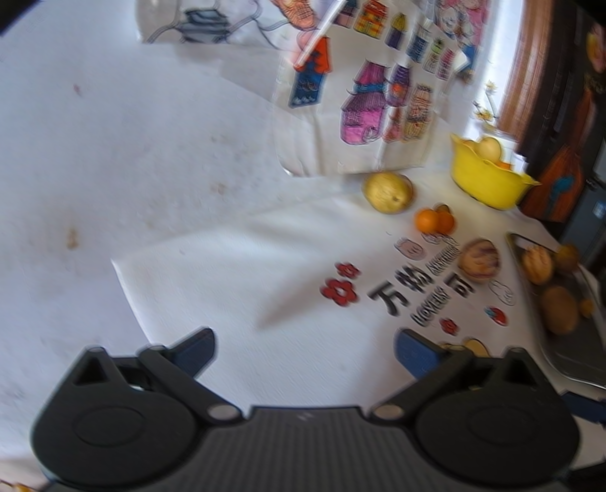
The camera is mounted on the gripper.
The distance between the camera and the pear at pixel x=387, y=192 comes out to 328mm.
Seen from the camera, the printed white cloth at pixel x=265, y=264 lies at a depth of 244mm.
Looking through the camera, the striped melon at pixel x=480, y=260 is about 262mm away.
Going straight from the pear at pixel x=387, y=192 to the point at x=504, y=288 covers 196mm.
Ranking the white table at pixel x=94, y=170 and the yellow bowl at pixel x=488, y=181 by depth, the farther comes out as the yellow bowl.
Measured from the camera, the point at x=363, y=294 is 239mm away.
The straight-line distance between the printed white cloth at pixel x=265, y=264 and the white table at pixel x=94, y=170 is 168mm.
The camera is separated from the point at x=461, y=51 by 331mm.
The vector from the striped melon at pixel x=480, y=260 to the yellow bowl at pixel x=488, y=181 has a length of 291mm.
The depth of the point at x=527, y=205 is 781mm.
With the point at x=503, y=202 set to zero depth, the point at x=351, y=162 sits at -119mm.
